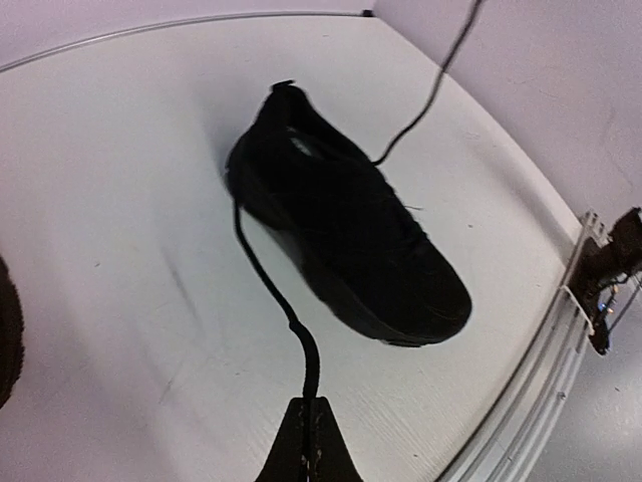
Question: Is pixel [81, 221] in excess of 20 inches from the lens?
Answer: nope

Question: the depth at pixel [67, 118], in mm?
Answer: 316

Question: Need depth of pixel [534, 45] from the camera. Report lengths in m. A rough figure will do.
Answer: 0.53

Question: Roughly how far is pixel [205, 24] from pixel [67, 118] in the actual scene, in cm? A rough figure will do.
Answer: 31

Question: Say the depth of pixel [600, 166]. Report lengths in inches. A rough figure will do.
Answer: 21

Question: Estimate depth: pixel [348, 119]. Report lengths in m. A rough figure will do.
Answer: 0.46

